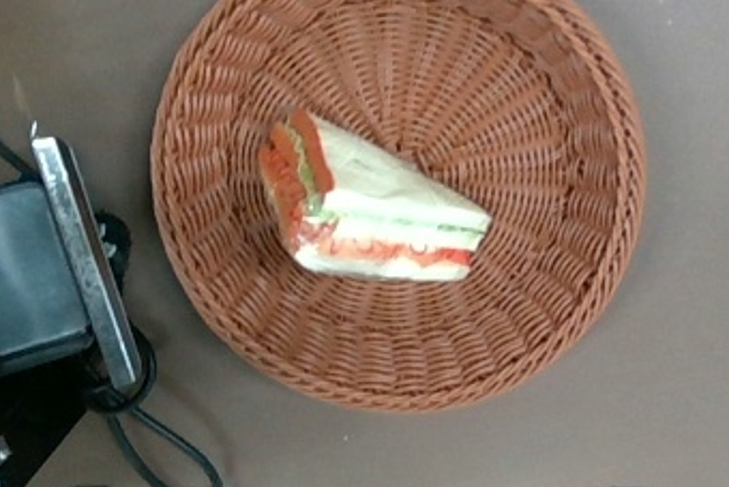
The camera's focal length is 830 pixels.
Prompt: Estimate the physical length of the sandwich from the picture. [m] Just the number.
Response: 0.14

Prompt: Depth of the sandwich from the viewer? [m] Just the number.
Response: 0.43

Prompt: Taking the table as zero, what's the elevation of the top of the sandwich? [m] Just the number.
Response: 0.13

